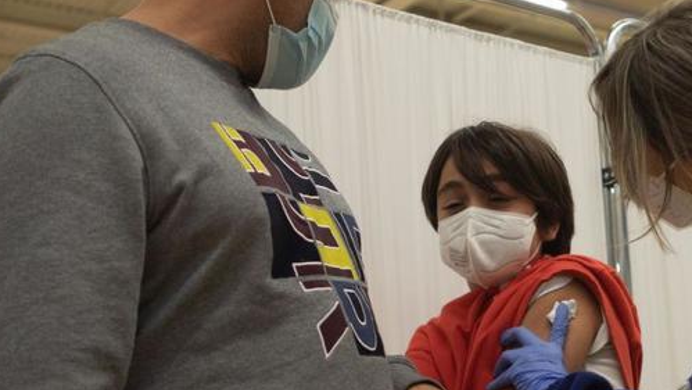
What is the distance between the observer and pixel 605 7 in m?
7.03

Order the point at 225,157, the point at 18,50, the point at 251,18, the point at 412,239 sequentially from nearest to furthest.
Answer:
the point at 225,157, the point at 251,18, the point at 412,239, the point at 18,50

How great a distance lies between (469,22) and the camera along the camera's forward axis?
33.7 feet

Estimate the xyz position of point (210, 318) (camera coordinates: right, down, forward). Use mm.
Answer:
(-129, 119, 1231)

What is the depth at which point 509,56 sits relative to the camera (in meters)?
3.02

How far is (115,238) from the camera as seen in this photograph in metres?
1.16

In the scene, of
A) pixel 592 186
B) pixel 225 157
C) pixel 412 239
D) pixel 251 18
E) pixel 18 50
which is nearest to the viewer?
pixel 225 157

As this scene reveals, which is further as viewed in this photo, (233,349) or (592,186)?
(592,186)

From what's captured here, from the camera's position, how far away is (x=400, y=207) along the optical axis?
103 inches

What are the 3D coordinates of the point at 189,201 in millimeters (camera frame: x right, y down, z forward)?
(-147, 7, 1235)

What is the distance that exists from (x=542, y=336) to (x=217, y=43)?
2.24ft

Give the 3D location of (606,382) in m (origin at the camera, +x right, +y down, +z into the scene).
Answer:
(0.32, 0.23, 1.53)

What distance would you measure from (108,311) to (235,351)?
0.15 meters

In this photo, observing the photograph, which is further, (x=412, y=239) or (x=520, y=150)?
(x=412, y=239)

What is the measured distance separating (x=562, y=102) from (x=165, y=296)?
204 cm

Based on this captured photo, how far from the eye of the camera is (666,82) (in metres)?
1.57

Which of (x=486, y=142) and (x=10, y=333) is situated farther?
(x=486, y=142)

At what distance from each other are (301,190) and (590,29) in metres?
1.93

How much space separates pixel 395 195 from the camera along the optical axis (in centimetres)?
264

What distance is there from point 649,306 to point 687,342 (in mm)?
164

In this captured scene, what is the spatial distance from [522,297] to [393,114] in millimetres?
858

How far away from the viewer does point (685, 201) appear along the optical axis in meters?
1.68

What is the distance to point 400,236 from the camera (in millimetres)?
2594
